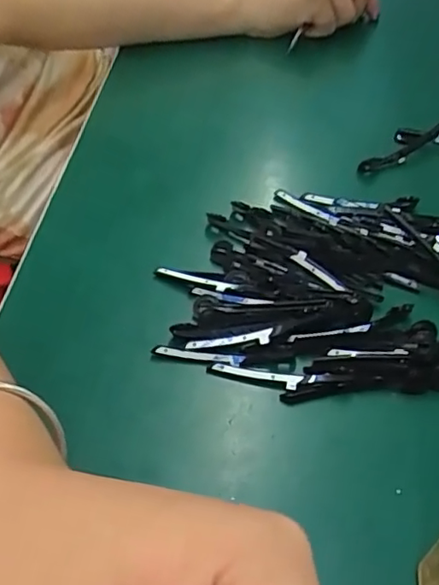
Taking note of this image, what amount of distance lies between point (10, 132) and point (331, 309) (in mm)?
516

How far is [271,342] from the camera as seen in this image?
0.305 meters

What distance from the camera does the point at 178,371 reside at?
30.4 cm

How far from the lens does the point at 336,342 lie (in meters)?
0.303

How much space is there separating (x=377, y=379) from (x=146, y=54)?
0.345 m

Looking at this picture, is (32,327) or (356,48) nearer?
(32,327)

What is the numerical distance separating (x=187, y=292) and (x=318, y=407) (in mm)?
100

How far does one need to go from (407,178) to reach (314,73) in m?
0.145

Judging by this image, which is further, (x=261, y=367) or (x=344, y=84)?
(x=344, y=84)

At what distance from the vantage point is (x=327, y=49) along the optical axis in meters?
0.526

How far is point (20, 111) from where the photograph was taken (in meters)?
0.700

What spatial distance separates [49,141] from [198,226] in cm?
41.7

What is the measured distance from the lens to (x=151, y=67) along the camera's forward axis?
19.73 inches

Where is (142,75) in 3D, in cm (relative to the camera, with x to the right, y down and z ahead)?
(-6.0, -16.5, 49.3)

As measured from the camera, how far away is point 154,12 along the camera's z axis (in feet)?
1.665

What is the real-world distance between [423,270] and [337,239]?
5.2 centimetres

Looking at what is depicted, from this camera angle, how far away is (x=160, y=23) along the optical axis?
51.8cm

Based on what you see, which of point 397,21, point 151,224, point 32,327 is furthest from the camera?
point 397,21

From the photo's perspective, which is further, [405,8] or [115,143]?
[405,8]

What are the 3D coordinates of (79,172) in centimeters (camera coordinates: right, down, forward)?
(-9.3, -7.7, 41.0)

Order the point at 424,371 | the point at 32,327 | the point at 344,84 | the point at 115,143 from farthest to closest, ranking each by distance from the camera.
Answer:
the point at 344,84 → the point at 115,143 → the point at 32,327 → the point at 424,371

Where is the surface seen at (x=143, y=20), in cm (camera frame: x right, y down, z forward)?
(-6.0, -20.9, 50.4)

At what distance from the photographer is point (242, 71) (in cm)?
50.9
